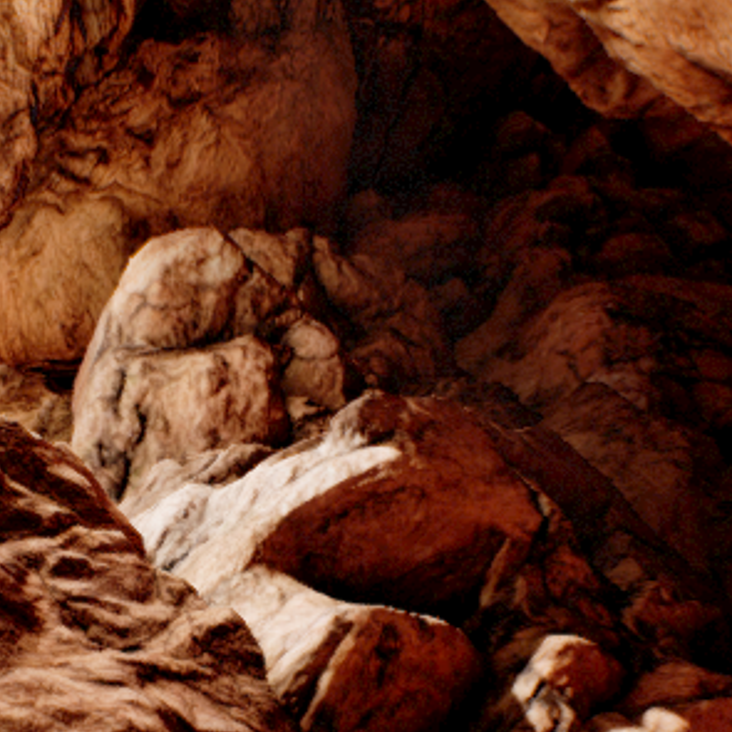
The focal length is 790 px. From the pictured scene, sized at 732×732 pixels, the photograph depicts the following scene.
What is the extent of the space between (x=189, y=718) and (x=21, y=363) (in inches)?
1007

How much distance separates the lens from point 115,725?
8453mm

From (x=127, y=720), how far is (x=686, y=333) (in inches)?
932

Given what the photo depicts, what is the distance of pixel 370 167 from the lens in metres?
39.7

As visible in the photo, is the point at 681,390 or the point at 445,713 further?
the point at 681,390

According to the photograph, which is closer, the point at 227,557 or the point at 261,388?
the point at 227,557

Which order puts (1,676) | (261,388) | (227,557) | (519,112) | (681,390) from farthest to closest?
1. (519,112)
2. (681,390)
3. (261,388)
4. (227,557)
5. (1,676)

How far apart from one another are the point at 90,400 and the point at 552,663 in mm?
16733

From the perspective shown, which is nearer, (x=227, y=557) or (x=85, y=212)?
(x=227, y=557)

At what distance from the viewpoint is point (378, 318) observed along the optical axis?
3201 cm

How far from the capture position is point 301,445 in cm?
1631

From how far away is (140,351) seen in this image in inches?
987

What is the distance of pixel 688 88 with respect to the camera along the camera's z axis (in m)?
14.0

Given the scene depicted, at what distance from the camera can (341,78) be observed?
36729mm

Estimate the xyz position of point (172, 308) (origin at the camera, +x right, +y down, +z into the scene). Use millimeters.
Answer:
(-6308, -1788, 25760)

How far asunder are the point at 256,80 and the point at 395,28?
6.16m

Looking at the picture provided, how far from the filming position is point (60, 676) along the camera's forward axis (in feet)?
30.3

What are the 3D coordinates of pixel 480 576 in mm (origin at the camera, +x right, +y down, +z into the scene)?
(1963, 3770, 14264)

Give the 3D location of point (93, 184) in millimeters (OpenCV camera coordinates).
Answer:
(-10592, -6861, 30983)

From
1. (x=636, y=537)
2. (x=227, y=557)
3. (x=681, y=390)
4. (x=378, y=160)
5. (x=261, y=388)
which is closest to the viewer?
(x=227, y=557)

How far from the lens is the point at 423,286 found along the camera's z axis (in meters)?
36.2

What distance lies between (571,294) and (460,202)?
38.2ft

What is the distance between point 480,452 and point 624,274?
21.8m
